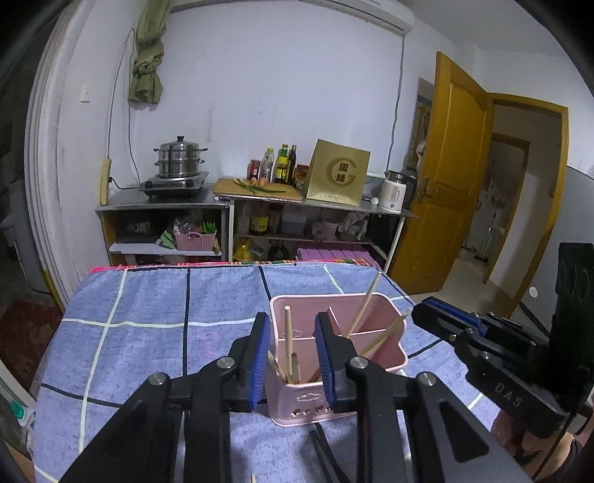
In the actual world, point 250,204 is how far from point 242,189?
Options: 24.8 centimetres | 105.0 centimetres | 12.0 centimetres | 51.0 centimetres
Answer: 24.8 centimetres
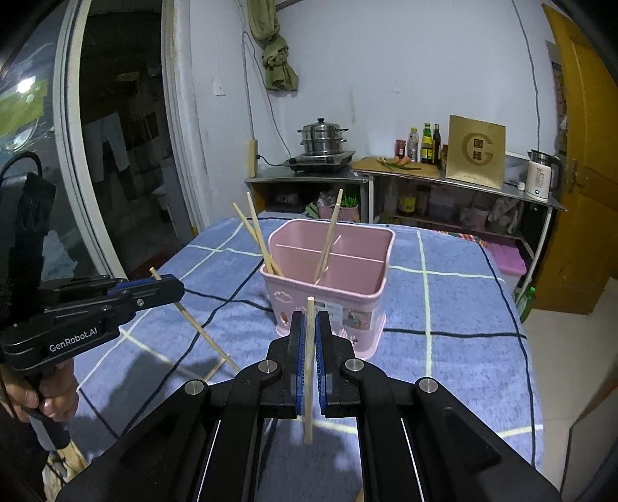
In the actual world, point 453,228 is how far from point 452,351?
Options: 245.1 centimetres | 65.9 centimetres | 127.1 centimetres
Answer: 127.1 centimetres
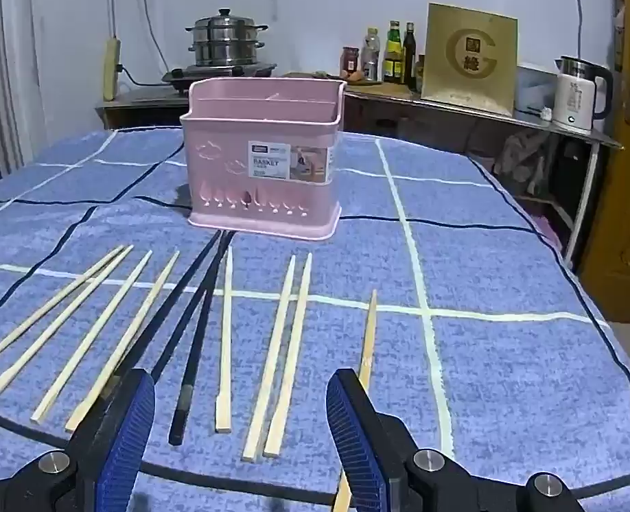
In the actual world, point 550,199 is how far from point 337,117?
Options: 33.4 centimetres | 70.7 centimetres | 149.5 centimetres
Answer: 149.5 centimetres
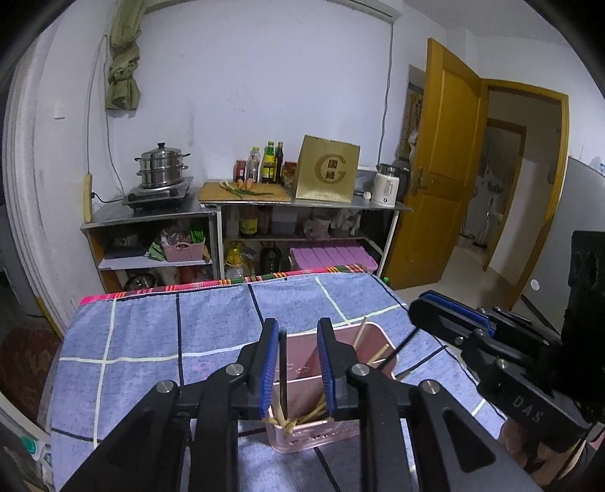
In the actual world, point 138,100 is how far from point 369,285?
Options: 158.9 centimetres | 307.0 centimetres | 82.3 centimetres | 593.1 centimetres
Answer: 158.9 centimetres
